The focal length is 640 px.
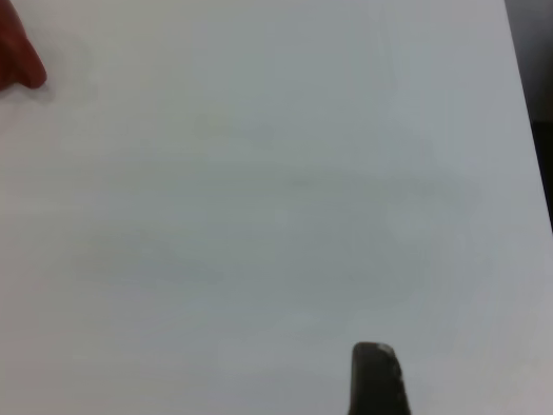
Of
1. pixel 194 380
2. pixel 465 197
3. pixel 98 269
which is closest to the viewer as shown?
pixel 194 380

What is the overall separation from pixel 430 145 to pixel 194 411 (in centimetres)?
30.1

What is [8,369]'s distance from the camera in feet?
1.49

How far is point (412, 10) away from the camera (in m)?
0.65

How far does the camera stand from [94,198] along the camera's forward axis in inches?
20.72

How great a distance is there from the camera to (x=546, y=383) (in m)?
0.47

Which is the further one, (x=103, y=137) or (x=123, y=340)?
(x=103, y=137)

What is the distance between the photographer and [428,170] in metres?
0.56

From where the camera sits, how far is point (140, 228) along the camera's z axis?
515 mm

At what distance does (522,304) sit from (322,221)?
0.545ft

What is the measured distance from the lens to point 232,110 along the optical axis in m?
0.58

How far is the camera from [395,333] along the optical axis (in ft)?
1.58

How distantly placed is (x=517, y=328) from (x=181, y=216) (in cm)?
27.4

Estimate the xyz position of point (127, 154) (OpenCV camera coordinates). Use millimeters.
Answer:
(-127, -46, 550)

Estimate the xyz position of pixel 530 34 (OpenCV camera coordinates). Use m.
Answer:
(0.397, -0.272, 1.020)

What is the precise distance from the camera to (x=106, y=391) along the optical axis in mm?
450

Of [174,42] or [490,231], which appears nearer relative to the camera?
[490,231]

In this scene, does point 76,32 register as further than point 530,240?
Yes

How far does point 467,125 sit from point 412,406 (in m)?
0.26

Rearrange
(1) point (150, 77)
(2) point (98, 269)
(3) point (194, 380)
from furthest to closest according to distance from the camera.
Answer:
(1) point (150, 77), (2) point (98, 269), (3) point (194, 380)

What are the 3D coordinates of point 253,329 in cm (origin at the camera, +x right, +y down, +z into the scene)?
(-1.7, 9.1, 47.7)

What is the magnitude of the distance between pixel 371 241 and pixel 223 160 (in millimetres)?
144

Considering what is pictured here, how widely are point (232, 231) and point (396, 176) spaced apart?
5.91 inches
